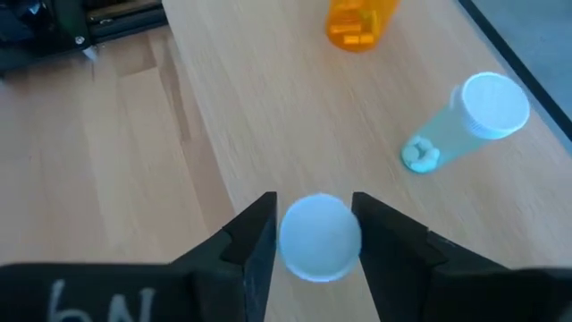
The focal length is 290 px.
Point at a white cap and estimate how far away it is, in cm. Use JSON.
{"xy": [320, 232], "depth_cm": 9.0}
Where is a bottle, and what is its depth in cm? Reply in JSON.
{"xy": [485, 114], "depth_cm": 11.1}
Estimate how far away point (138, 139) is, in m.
0.321
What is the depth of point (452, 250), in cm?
6.4
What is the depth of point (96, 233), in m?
0.285
